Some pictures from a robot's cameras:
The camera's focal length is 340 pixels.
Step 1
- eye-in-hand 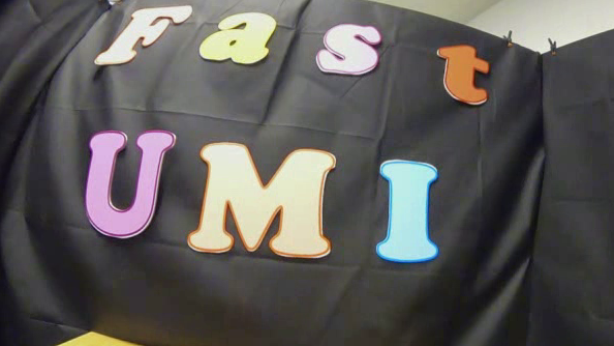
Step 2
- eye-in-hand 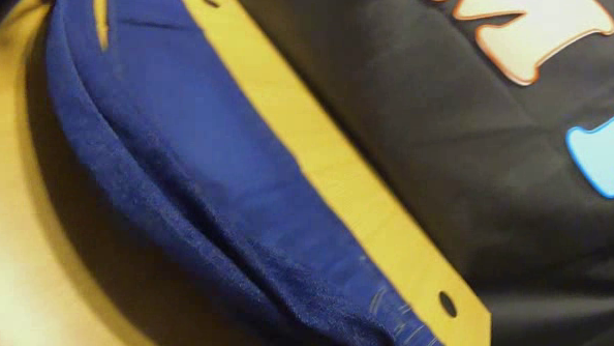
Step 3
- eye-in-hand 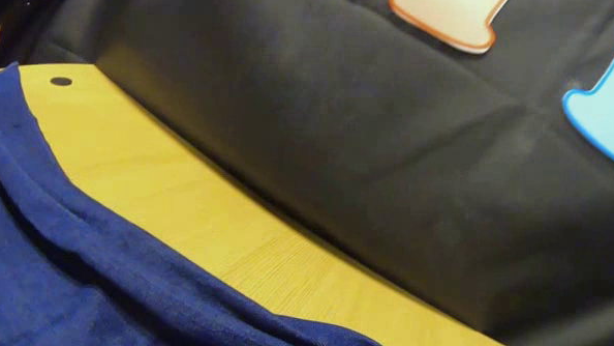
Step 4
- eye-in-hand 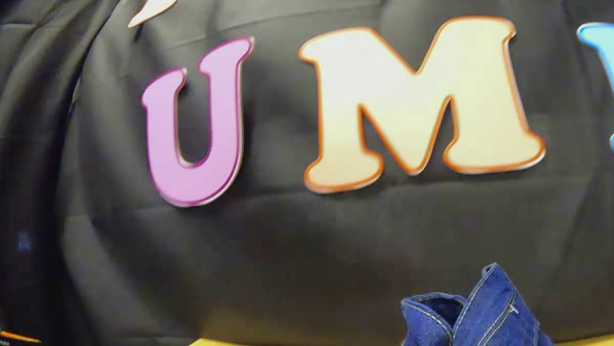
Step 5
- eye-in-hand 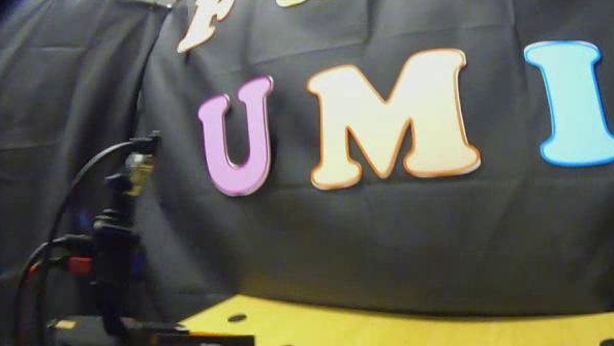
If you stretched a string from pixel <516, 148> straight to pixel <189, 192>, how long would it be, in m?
0.905

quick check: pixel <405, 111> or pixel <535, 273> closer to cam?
pixel <535, 273>

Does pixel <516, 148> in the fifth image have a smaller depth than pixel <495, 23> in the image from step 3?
Nope

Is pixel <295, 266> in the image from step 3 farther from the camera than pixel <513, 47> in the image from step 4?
Nope

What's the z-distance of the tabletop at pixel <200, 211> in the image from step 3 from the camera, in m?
0.384

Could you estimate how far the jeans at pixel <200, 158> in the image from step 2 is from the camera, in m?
0.330

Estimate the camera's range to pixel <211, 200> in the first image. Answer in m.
0.790

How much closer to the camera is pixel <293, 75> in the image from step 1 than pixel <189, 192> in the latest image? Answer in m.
0.156

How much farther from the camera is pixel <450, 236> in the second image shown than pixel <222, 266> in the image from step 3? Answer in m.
0.283

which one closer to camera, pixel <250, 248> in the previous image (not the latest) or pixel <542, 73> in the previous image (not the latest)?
pixel <542, 73> in the previous image (not the latest)

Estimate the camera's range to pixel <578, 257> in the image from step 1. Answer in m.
0.674

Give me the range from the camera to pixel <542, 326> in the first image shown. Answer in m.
0.721

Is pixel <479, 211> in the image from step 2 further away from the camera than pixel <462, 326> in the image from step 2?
Yep

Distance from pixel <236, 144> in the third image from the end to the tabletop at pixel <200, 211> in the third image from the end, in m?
0.121

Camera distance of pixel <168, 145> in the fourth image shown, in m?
0.757

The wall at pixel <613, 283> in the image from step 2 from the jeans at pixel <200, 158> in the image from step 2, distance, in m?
0.821

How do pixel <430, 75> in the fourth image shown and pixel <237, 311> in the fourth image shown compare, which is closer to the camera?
pixel <430, 75> in the fourth image shown

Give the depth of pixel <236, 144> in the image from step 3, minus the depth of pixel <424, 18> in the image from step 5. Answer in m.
-0.206

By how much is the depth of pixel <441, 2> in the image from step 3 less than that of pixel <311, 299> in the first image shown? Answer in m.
0.440

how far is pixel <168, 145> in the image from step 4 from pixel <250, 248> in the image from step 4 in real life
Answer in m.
0.344

